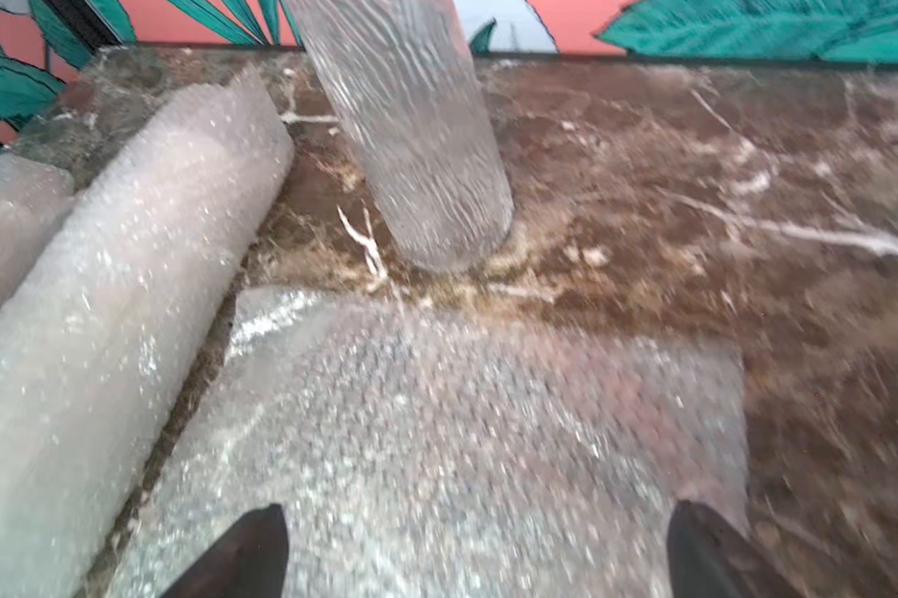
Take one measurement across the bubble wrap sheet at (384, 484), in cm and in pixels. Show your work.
Physical span ≈ 30.9 cm
Endpoints: (159, 481), (744, 489)
Span in the image = sqrt((744 - 159)^2 + (489 - 481)^2) = 585 px
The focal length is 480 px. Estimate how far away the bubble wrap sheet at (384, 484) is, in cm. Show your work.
Distance from the camera = focal length * physical span / span in the image = 480 * 30.9 / 585 = 25.4 cm
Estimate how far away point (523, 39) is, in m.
0.442
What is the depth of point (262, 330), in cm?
32.1
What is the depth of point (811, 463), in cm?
21.7
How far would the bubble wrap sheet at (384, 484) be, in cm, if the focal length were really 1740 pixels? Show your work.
Distance from the camera = focal length * physical span / span in the image = 1740 * 30.9 / 585 = 91.9 cm
